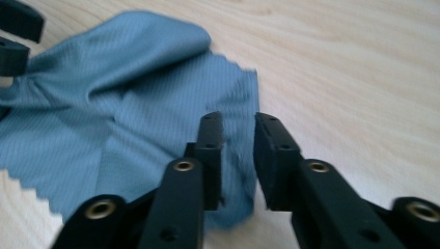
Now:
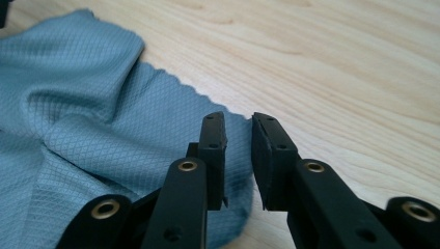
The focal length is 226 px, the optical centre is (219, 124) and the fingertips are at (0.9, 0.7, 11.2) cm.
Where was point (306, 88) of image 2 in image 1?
[346, 71]
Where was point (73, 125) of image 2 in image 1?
[133, 101]
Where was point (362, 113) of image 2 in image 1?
[406, 95]
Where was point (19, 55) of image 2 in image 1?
[87, 50]
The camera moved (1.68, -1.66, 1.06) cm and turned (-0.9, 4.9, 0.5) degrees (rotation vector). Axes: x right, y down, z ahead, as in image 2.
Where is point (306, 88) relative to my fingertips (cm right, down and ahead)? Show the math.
In image 1: (346, 71)
Lens distortion: small, but there's too little parallax to triangulate reliably
Estimated depth ≈ 16.4 cm
Right of the camera = (x - centre x) · depth / focal length = (306 - 219) · 16.4 / 226 = 6.3 cm
Down from the camera = (y - centre y) · depth / focal length = (88 - 124) · 16.4 / 226 = -2.6 cm
Offset = (right, down, depth) - fingertips = (6.3, -2.6, 16.4) - (0.9, 0.7, 11.2) = (5.4, -3.3, 5.2) cm
Between the fingers? no
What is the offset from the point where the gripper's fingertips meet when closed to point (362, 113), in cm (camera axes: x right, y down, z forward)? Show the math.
In image 1: (406, 95)
Lens distortion: small
With the camera's turn undone = (406, 95) rotated by (0.9, -4.9, -0.5) degrees = (376, 92)
Shift in y = 92 - 113 = -21 px
Pixels from centre = 92 - 124 = -32 px
Depth = (focal length · move down - pixels from centre · move ahead) / shift = (226 · (-1.66) - (-32) · 1.06) / (-21) = (-375.16 - (-33.92)) / (-21) = -341.24 / (-21) = 16.2 cm
Right of the camera = (x - centre x) · depth / focal length = (362 - 219) · 16.2 / 226 = 10.3 cm
Down from the camera = (y - centre y) · depth / focal length = (113 - 124) · 16.2 / 226 = -0.8 cm
Offset = (right, down, depth) - fingertips = (10.3, -0.8, 16.2) - (0.9, 0.7, 11.2) = (9.4, -1.5, 5.0) cm
Between the fingers? no
